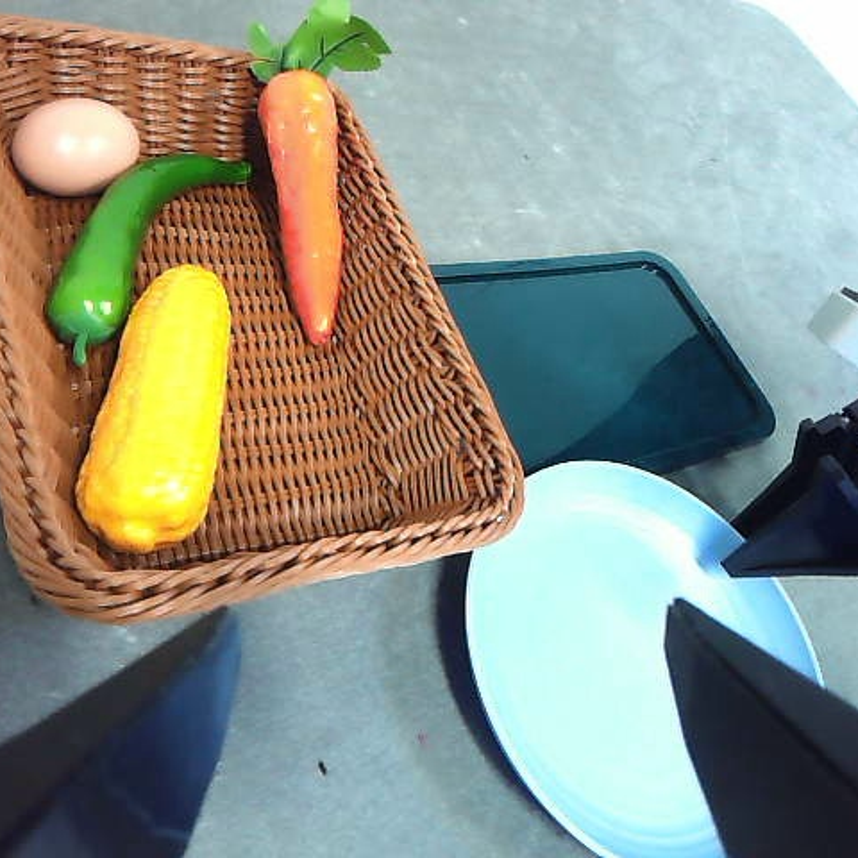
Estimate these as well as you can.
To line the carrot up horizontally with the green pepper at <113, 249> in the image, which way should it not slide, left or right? right
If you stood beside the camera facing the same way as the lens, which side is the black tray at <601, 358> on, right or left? right
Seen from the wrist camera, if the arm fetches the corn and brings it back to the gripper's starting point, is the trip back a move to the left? no
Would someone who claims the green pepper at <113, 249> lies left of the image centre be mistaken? no
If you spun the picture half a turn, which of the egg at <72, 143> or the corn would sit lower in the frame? the egg
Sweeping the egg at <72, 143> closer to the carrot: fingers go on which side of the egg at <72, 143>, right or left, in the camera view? left
